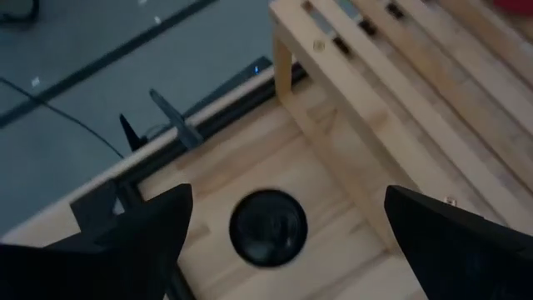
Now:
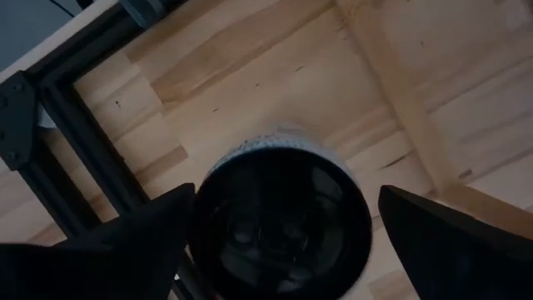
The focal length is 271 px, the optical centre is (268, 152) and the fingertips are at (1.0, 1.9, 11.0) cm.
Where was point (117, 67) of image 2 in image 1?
[169, 173]
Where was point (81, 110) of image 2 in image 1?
[142, 200]
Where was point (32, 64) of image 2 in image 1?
[119, 173]
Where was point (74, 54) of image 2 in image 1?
[145, 166]
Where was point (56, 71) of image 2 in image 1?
[132, 176]
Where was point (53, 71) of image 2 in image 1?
[131, 176]
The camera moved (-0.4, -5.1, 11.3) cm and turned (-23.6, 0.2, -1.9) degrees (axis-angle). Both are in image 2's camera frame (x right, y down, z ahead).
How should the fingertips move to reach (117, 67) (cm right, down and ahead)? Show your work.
Same point in image 1: (169, 173)
Lens distortion: small
Without the rotation = (169, 173) rotated by (23.6, -0.2, 1.9) degrees = (163, 54)
Disparity in x = 163 - 117 = 46 px
Pixels from centre = 163 - 268 = -105 px
Depth = (focal length * move right - pixels from centre * move ahead) / disparity = (271 * (-0.4) - (-105) * 11.3) / 46 = (-108.4 - (-1186.5)) / 46 = 1078.1 / 46 = 23.4 cm
Right of the camera: about -13.2 cm
Down from the camera: about -7.5 cm
Offset = (right, down, depth) - fingertips = (-13.2, -7.5, 23.4) - (1.0, 1.9, 11.0) = (-14.2, -9.4, 12.4) cm
Between the fingers? no
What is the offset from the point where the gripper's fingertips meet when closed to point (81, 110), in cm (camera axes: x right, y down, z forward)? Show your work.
Same point in image 1: (142, 200)
Lens distortion: small
Without the rotation = (142, 200) rotated by (23.6, -0.2, 1.9) degrees = (139, 82)
Disparity in x = 139 - 81 = 58 px
Pixels from centre = 139 - 268 = -129 px
Depth = (focal length * move right - pixels from centre * move ahead) / disparity = (271 * (-0.4) - (-129) * 11.3) / 58 = (-108.4 - (-1457.7)) / 58 = 1349.3 / 58 = 23.3 cm
Right of the camera: about -16.3 cm
Down from the camera: about -3.7 cm
Offset = (right, down, depth) - fingertips = (-16.3, -3.7, 23.3) - (1.0, 1.9, 11.0) = (-17.3, -5.6, 12.3) cm
Between the fingers? no
